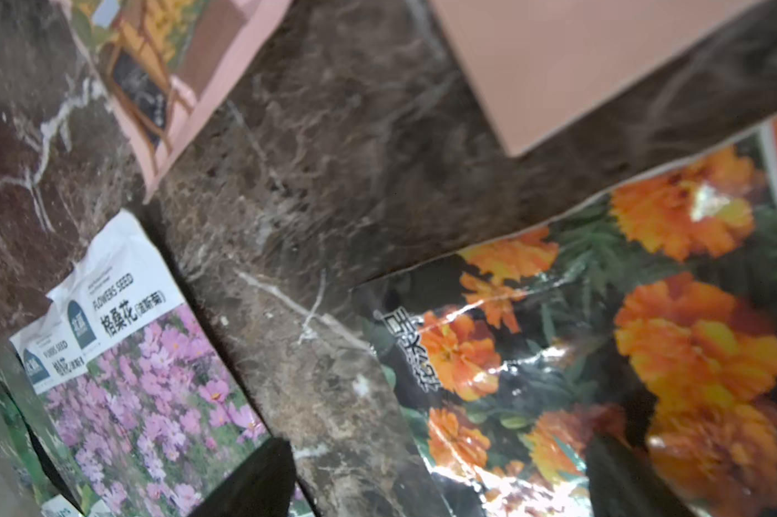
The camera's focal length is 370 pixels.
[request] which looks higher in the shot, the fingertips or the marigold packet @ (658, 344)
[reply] the marigold packet @ (658, 344)
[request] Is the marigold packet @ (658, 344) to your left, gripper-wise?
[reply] no
